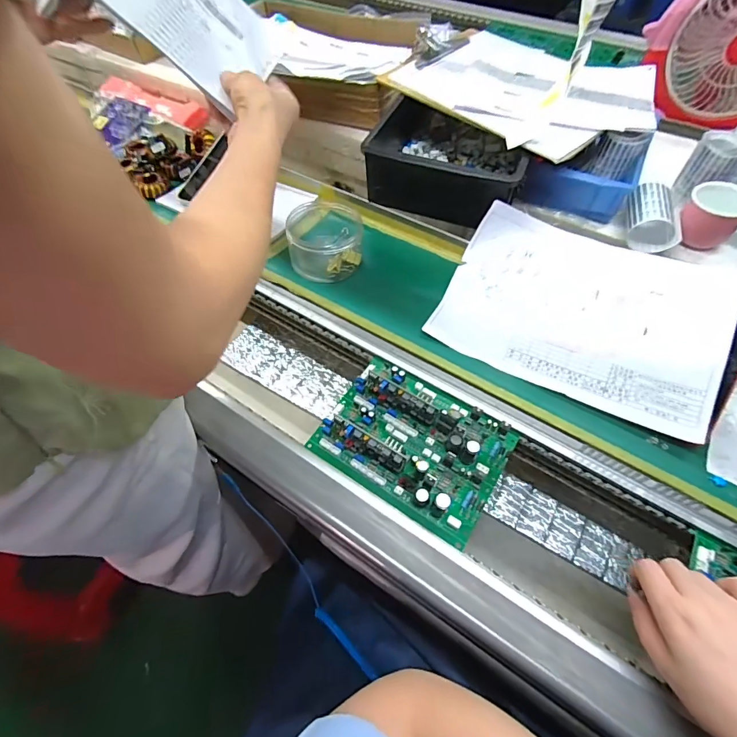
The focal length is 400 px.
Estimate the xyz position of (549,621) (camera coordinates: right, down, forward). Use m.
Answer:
(0.146, 0.204, 0.323)

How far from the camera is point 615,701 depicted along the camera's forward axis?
0.290m

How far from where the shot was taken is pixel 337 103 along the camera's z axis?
1.982ft

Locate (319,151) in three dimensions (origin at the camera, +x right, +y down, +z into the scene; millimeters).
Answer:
(-87, -381, 703)

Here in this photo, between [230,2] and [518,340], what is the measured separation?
465 mm

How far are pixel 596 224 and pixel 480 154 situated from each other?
0.203 m

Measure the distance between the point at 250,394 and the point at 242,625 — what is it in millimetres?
756

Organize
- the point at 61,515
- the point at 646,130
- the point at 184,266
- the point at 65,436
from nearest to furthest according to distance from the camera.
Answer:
the point at 184,266 → the point at 65,436 → the point at 61,515 → the point at 646,130

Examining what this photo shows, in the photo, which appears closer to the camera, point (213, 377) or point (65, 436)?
point (65, 436)

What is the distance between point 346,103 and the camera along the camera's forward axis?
608 mm

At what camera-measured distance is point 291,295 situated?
1.638 ft

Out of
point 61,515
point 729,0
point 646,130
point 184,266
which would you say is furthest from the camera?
point 729,0

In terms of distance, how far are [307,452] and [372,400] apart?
0.286 ft

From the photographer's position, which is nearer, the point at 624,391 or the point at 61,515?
the point at 61,515

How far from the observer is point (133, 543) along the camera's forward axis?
1.389 ft

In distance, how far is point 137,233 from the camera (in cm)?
14.5

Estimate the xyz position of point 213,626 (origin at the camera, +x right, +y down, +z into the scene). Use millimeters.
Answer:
(-373, 623, 964)

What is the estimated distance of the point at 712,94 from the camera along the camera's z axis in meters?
0.646

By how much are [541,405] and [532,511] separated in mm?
135

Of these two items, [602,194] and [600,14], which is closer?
[600,14]

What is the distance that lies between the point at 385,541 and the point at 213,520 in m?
0.300

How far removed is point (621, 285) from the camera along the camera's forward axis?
464 mm

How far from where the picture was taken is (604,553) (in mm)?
442
